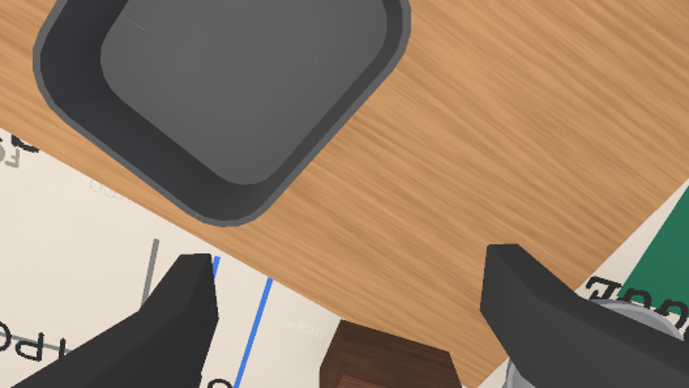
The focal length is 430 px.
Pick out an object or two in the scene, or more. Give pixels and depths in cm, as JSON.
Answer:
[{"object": "block", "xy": [388, 383], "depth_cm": 24.9}, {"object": "bin", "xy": [219, 68], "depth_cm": 22.6}]

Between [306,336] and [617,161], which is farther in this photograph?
[306,336]

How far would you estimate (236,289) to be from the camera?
0.278 m

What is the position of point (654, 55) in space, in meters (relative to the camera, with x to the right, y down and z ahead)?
(0.160, -0.072, 0.236)

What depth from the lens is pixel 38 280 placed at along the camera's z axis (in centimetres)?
27.1

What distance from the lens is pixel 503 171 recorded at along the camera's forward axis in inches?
10.05

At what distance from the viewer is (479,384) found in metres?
0.310

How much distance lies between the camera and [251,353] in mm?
296

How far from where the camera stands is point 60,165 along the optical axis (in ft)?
0.804

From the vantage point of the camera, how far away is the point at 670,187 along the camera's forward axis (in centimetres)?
26.2

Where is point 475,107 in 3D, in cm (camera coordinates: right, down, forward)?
(7.1, -4.7, 24.2)

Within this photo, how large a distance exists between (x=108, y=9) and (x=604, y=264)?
31.4cm

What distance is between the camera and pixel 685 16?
0.229 m

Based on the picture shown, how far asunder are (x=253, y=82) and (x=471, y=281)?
0.180m

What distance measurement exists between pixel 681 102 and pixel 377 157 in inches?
6.46

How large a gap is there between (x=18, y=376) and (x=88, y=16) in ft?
0.875
